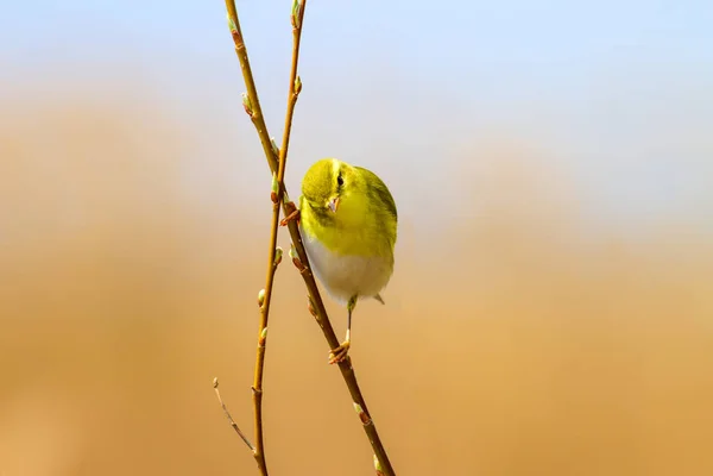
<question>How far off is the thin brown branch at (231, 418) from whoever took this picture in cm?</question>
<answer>42.7 cm</answer>
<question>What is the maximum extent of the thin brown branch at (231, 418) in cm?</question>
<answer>3.5 cm</answer>
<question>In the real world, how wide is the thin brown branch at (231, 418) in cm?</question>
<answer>0.2 cm</answer>
